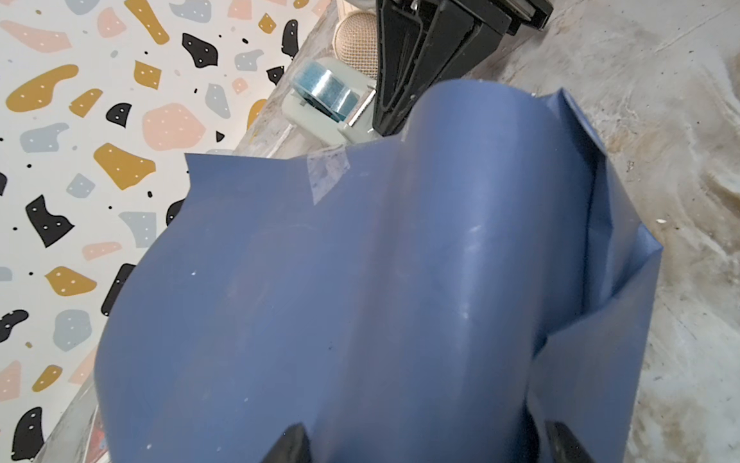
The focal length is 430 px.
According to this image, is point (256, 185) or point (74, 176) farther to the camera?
point (74, 176)

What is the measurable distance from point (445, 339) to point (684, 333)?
0.096 m

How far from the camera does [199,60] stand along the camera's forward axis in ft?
1.778

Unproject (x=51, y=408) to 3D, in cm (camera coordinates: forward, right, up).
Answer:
(50.1, -31.8, -16.6)

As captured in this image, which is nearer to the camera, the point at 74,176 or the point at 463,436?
the point at 463,436

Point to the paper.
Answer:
(391, 301)

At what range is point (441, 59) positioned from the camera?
21.2 cm

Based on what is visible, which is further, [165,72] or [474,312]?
[165,72]

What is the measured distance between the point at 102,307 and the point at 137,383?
1.269 ft

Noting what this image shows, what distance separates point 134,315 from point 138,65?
38.9 centimetres

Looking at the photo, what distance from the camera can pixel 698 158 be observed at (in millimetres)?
143

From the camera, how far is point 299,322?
134 mm

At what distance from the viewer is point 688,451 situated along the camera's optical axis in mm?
111

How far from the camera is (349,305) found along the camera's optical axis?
119 mm

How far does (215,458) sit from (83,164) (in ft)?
1.507

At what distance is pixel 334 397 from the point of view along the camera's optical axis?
0.105m

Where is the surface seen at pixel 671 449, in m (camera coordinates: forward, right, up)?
(0.114, 0.086, -0.058)

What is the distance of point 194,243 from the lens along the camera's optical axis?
212 millimetres
